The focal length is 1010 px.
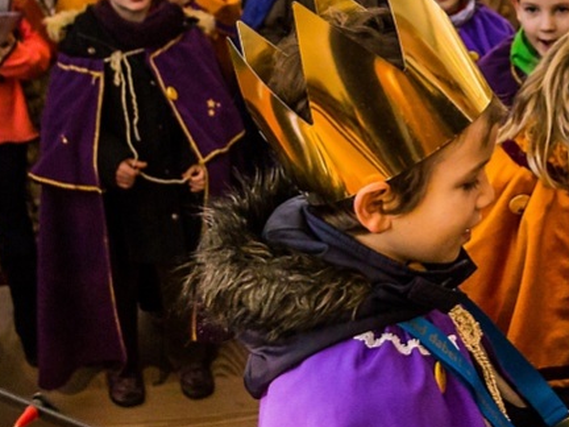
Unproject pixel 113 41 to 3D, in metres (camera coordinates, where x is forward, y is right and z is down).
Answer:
(2.74, -0.44, -0.45)

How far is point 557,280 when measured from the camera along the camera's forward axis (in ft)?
5.71

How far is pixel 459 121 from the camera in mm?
1143

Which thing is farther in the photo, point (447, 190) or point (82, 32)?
point (82, 32)

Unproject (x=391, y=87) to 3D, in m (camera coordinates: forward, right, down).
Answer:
(1.13, 0.12, -0.14)

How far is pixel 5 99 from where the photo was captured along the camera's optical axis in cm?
295

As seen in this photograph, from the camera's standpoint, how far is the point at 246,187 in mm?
1336

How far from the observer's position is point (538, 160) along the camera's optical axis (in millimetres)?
1715

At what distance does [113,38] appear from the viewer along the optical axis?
274 centimetres

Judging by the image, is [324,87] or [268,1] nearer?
[324,87]

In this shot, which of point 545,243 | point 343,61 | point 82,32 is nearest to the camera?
point 343,61

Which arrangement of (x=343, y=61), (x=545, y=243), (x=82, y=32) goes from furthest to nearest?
1. (x=82, y=32)
2. (x=545, y=243)
3. (x=343, y=61)

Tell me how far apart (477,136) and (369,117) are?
0.14 m

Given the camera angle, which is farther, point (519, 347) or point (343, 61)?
point (519, 347)

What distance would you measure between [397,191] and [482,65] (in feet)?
4.19

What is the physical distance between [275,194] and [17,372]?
214 cm

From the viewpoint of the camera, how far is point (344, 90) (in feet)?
3.72

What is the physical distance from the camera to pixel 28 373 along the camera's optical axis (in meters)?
3.26

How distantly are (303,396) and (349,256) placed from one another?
0.54 feet

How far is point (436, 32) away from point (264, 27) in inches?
80.2

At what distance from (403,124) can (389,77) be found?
56mm

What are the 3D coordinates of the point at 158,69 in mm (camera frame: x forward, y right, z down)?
(2760, -327, -386)

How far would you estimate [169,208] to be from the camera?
289 cm
